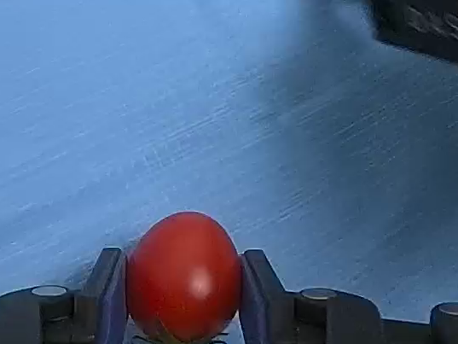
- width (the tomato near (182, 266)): 0.029 m.
